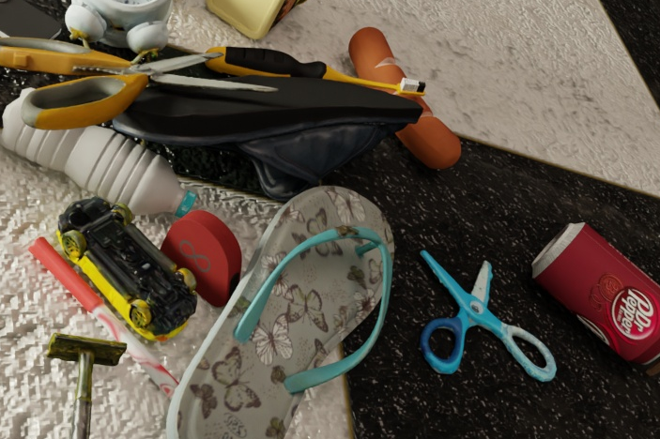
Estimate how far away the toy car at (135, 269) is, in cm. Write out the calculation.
Endpoints: (67, 206), (186, 325)
Physical size: about 10.5 cm
Size in the image = sqrt((186 - 67)^2 + (325 - 206)^2) = 168 px
Focal length: about 860 px
Depth = focal length * physical size / size in the image = 860 * 10.5 / 168 = 53.8 cm
